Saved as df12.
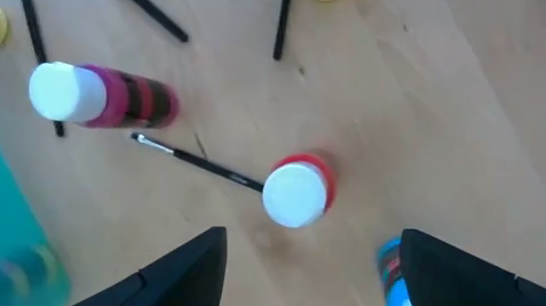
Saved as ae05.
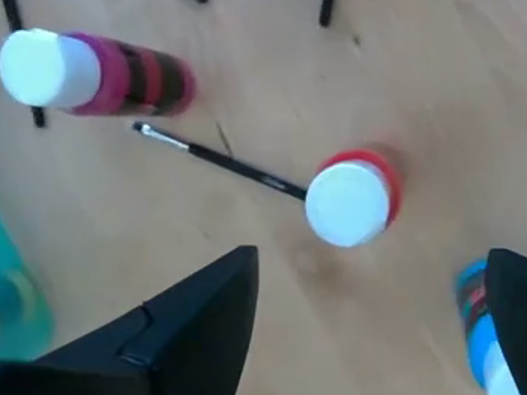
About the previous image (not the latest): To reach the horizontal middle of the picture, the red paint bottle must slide right.
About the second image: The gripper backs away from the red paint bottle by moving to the right.
